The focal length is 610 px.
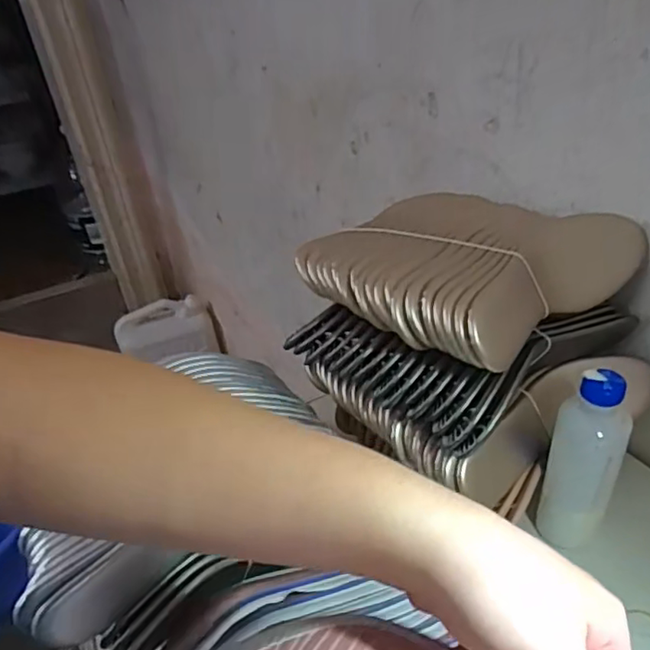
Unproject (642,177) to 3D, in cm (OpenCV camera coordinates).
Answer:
(26.1, -12.1, 48.9)

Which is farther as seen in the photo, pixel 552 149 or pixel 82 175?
pixel 82 175

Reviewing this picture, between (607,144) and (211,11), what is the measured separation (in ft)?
2.737

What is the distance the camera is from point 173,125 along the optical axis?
5.089 ft

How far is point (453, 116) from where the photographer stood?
2.284 ft

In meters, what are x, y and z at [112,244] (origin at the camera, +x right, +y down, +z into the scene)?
(-0.677, -0.247, 2.119)

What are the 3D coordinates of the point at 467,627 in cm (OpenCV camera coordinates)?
(5.2, 11.1, 20.6)

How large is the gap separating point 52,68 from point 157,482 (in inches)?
82.56

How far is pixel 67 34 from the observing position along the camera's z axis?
1.885 meters

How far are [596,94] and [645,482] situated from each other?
13.75 inches

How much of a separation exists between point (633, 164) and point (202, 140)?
1123mm

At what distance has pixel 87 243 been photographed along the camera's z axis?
219.9 centimetres

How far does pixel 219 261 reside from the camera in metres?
1.697

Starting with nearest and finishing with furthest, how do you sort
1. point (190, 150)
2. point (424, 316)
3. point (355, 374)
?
point (424, 316), point (355, 374), point (190, 150)

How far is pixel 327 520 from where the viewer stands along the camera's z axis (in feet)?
0.738

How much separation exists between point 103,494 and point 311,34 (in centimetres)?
84.0

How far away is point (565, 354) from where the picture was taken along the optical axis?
1.715ft

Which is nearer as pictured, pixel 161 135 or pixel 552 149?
pixel 552 149

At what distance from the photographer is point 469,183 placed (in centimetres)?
69.5

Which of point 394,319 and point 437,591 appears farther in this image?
point 394,319

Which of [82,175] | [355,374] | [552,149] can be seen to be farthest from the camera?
[82,175]

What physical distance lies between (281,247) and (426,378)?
1140mm

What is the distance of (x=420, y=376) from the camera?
0.448 metres
